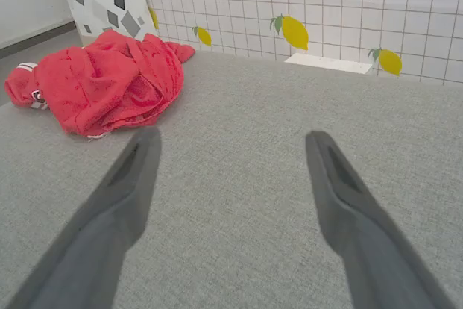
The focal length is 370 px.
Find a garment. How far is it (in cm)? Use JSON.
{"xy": [109, 83], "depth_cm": 35.9}
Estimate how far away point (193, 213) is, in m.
0.260
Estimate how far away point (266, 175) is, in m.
0.281
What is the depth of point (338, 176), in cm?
8.9
